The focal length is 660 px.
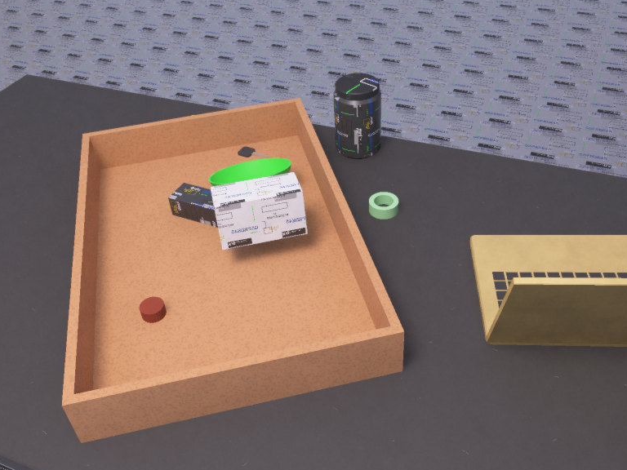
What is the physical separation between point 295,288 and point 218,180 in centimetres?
27.9

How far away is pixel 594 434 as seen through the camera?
75.6 centimetres

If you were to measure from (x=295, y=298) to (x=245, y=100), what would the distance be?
2.07 meters

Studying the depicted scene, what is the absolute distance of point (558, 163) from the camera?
2386mm

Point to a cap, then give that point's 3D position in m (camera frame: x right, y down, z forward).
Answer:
(153,309), at (-0.223, 0.104, 0.919)

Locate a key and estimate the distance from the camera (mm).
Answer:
(249, 152), 1233 mm

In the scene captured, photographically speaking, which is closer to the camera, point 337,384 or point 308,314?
point 337,384

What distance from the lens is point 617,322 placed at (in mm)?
775

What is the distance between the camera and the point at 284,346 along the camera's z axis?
878 mm

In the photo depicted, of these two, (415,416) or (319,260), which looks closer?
(415,416)

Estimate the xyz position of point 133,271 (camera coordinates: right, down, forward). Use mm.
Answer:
(-274, 55, 1008)

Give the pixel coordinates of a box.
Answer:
(260,210)

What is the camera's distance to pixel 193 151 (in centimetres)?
124.8

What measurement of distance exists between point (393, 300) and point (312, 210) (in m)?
0.24

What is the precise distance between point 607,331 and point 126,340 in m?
0.62

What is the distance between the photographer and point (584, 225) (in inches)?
40.60

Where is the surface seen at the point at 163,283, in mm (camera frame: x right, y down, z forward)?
(-223, 72, 984)

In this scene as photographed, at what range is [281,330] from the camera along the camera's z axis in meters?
0.90

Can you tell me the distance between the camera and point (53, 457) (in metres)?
0.77

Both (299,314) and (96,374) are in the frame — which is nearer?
(96,374)
